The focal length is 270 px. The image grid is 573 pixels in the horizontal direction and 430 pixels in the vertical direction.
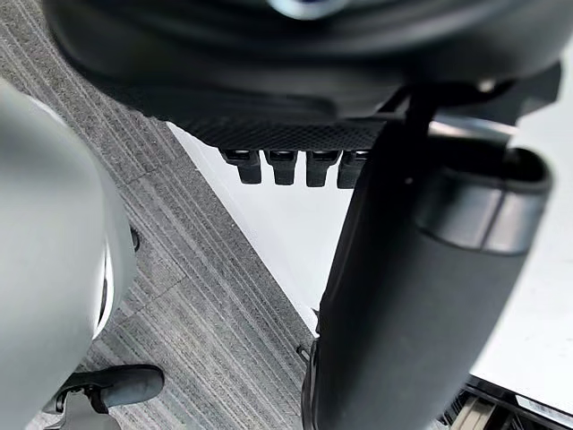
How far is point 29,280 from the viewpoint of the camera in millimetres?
153

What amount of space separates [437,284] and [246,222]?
52.0 centimetres

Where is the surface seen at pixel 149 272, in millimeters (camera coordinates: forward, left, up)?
(536, 304, -91)

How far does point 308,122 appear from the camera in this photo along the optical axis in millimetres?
61

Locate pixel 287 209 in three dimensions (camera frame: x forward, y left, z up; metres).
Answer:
(0.367, 0.017, 0.026)

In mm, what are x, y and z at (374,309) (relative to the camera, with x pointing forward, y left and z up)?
(46, -13, -14)

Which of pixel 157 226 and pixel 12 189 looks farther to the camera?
pixel 157 226

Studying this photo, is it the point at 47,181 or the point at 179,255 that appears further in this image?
the point at 179,255

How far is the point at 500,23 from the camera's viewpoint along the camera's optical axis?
40mm

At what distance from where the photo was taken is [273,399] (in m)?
0.645

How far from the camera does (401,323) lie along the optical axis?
0.148 ft

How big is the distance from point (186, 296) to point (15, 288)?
440 millimetres

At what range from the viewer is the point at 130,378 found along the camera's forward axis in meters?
0.506

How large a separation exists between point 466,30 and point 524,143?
4.68 inches

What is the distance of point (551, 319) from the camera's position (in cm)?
17.1

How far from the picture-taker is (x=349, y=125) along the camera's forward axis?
6.5 cm

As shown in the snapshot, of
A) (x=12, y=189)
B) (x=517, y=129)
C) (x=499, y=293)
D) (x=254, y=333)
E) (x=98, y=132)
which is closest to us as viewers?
(x=499, y=293)

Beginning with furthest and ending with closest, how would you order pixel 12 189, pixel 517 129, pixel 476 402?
pixel 476 402 → pixel 12 189 → pixel 517 129

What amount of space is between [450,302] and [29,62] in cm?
71.3

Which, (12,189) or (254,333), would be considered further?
(254,333)

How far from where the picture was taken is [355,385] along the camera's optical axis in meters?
0.052

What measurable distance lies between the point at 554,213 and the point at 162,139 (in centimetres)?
60.6

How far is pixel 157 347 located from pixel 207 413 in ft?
0.612
